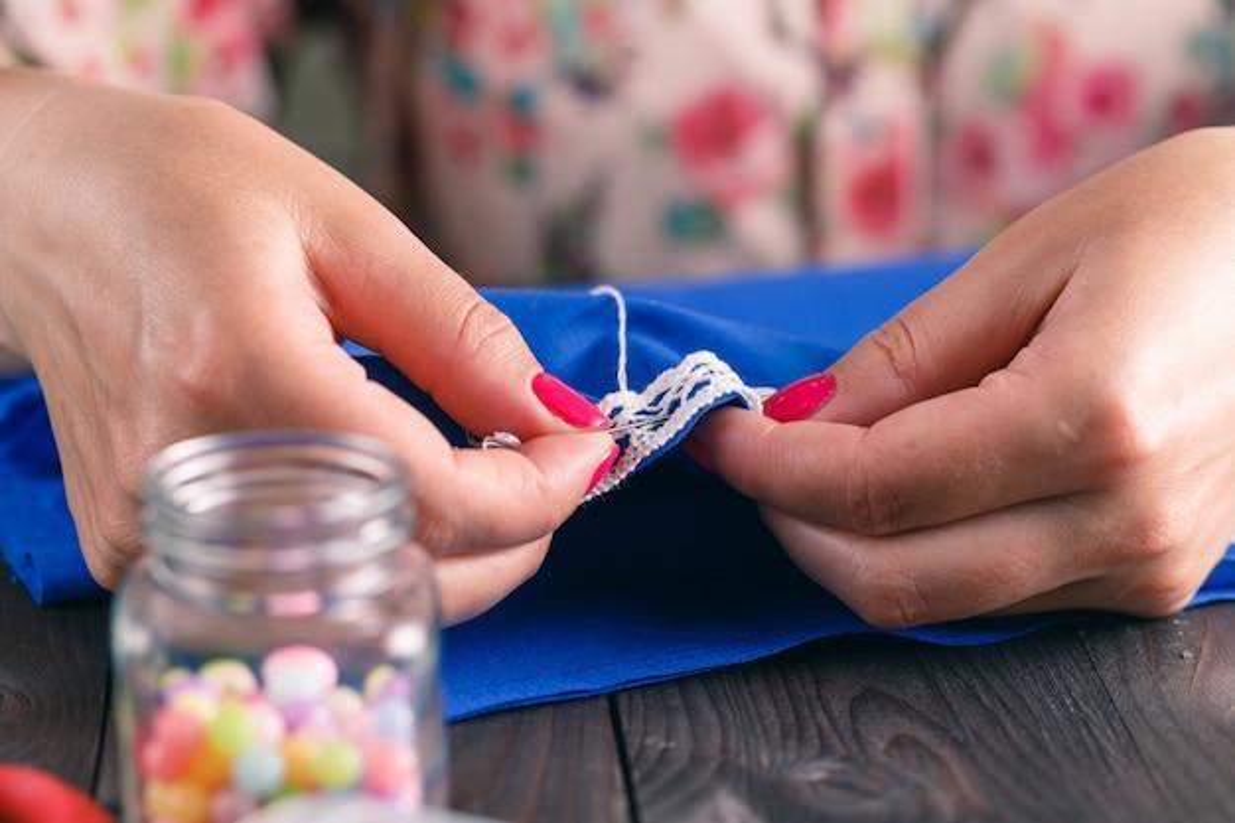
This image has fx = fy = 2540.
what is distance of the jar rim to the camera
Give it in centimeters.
about 38.9 cm

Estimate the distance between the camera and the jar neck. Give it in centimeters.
about 36.8 cm

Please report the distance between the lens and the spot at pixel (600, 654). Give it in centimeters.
about 46.0 cm

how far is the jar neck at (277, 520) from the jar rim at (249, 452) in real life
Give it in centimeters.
about 2.4 cm

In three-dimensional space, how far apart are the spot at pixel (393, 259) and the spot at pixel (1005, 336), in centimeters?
about 11.6 cm

